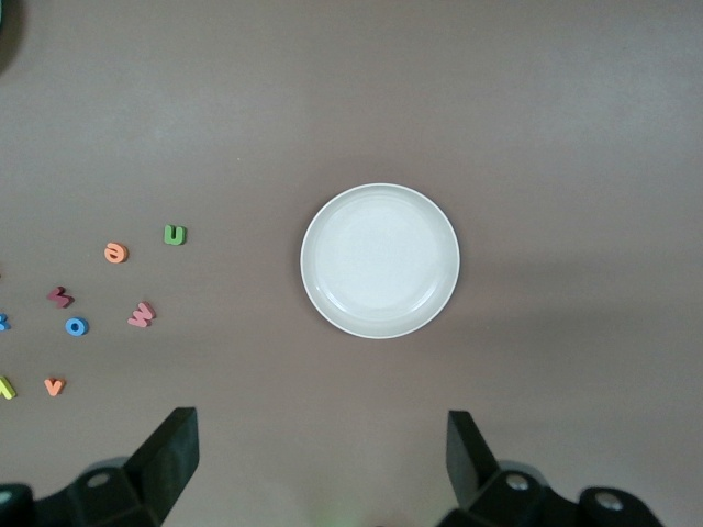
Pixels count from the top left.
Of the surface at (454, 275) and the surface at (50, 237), the surface at (454, 275) is higher.
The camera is 542 mm above the table.
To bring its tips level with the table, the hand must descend 395 mm.
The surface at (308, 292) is 24 mm above the table.
